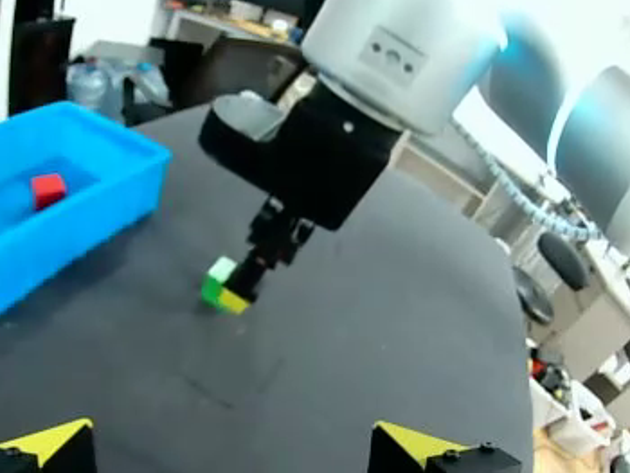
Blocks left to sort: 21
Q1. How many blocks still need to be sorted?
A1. 21 blocks

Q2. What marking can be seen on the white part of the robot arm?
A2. It has a small pale rectangular panel with dark dots on it.

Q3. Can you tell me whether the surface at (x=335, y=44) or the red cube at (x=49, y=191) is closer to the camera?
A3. The nearer one is the surface at (x=335, y=44).

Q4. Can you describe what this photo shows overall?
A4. A white and black robot arm reaches down over a dark grey table, with its gripper at a small multicoloured block. An open blue container stands on the left of the table, and a cluttered room with chairs, shelves and bottles is visible behind. The yellow and black tips of another gripper show along the bottom edge.

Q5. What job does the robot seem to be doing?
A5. Picking up or placing small blocks

